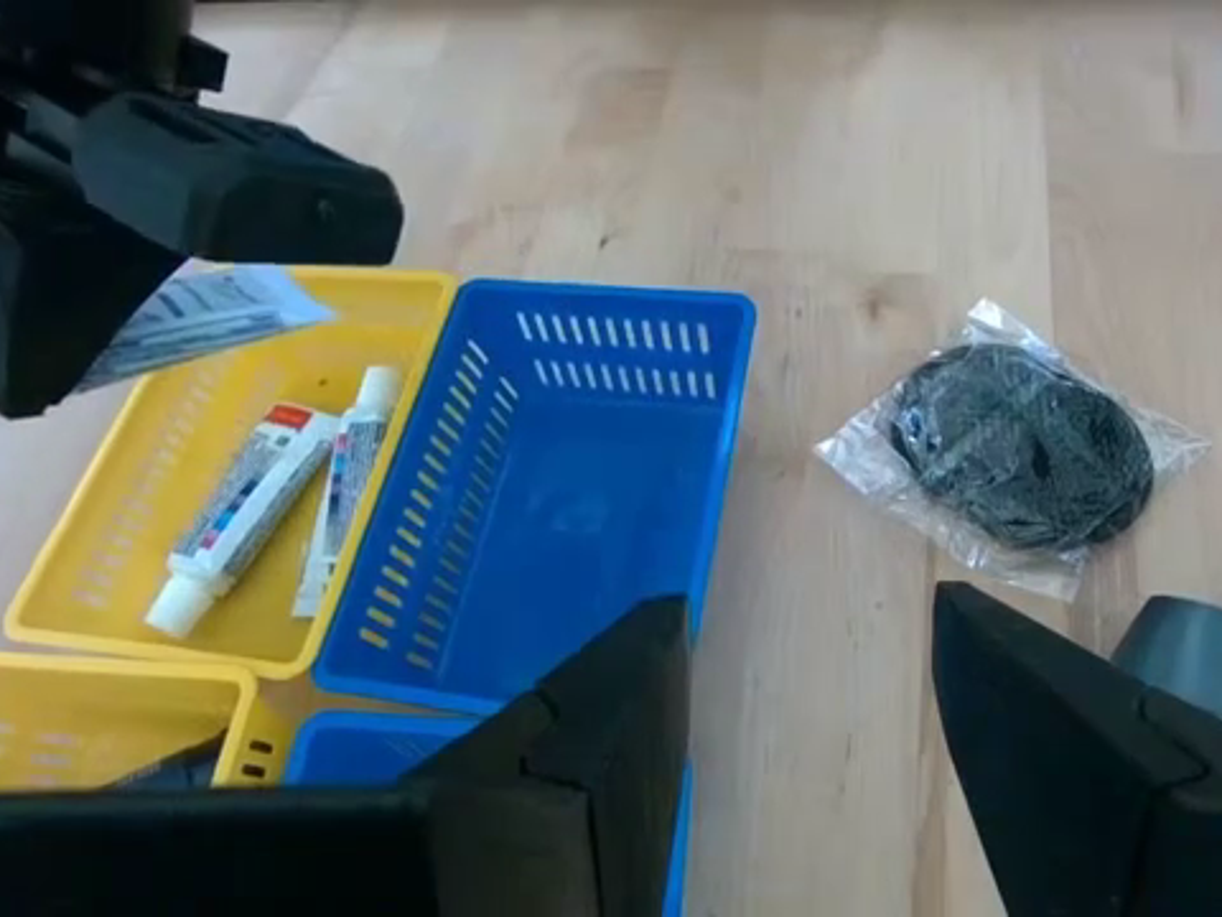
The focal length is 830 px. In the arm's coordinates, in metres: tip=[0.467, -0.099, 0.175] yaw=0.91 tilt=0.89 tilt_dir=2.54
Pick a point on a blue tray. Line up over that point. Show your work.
Blue tray: at (551, 495)
Where the gripper would land: (806, 811)
Offset right in the picture ~ -0.093 m
Offset up in the picture ~ 0.114 m
Picture right, in the arm's axes = (cos(yaw), sin(yaw)) = (cos(0.91), sin(0.91)) = (0.614, 0.790)
Picture up, in the arm's axes = (-sin(yaw), cos(yaw)) = (-0.790, 0.614)
Move = offset right * picture right + offset up * picture up = -0.093 * (0.614, 0.790) + 0.114 * (-0.790, 0.614) = (-0.147, -0.003) m
Goal = tip + move = (0.467, -0.099) + (-0.147, -0.003) = (0.320, -0.102) m
Length of the move = sqrt((-0.147)**2 + (-0.003)**2) = 0.147 m
Lined up to begin with (within 0.02 m)? 0.147 >= 0.02, so no
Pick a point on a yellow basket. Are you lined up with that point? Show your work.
Yellow basket: at (194, 408)
Where the gripper would land: (806, 811)
Offset right in the picture ~ -0.229 m
Offset up in the picture ~ 0.142 m
Picture right, in the arm's axes = (cos(yaw), sin(yaw)) = (cos(0.91), sin(0.91)) = (0.614, 0.790)
Picture up, in the arm's axes = (-sin(yaw), cos(yaw)) = (-0.790, 0.614)
Move = offset right * picture right + offset up * picture up = -0.229 * (0.614, 0.790) + 0.142 * (-0.790, 0.614) = (-0.253, -0.094) m
Goal = tip + move = (0.467, -0.099) + (-0.253, -0.094) = (0.214, -0.193) m
Length of the move = sqrt((-0.253)**2 + (-0.094)**2) = 0.270 m
Lined up (within 0.02 m)? 0.270 >= 0.02, so no
